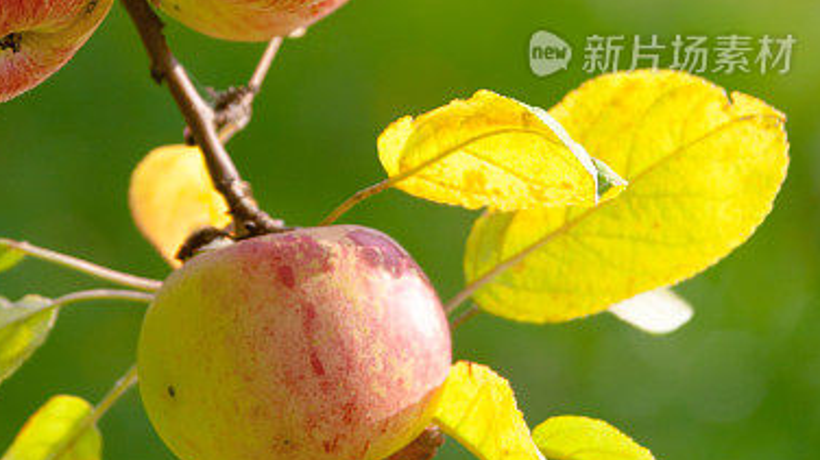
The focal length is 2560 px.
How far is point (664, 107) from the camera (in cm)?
55.4
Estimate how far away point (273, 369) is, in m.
0.507
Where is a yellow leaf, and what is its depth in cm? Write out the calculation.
Pixel: (650, 214)
Edge pixels: (480, 306), (773, 107)
Span in pixels = √((773 − 480)² + (306 − 107)²) = 354 px
Actual span ≈ 7.6 cm
Distance from the camera = focal length × actual span ÷ span in pixels = 2560 × 7.6 ÷ 354 = 55.0 cm
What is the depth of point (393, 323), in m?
0.515
